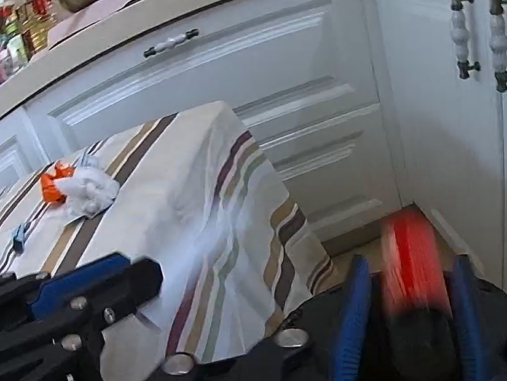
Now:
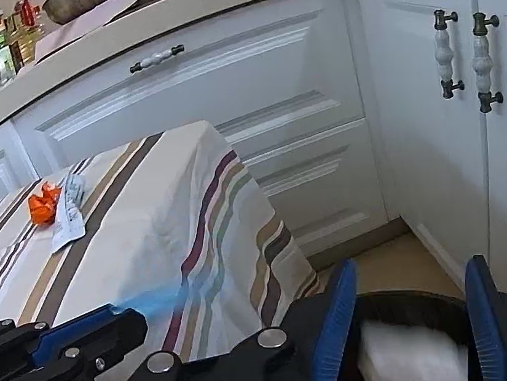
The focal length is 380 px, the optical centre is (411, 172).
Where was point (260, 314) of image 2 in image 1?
[274, 293]
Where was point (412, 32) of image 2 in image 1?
[427, 16]
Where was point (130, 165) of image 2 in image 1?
[145, 143]
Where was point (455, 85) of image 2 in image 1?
[471, 66]
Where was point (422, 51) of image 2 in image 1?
[437, 33]
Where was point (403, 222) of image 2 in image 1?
[416, 208]
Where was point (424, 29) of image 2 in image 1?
[440, 12]
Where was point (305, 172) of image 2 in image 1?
[319, 157]
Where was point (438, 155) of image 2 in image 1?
[453, 138]
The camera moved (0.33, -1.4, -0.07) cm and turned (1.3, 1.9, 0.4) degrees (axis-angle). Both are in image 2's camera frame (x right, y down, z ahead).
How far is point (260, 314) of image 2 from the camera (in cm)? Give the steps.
Match in image 1: (274, 293)
Lens distortion: too large to triangulate
Depth: about 39.7 cm
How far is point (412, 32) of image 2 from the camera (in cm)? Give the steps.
Match in image 1: (427, 16)
Lens distortion: too large to triangulate
Depth: about 56.7 cm
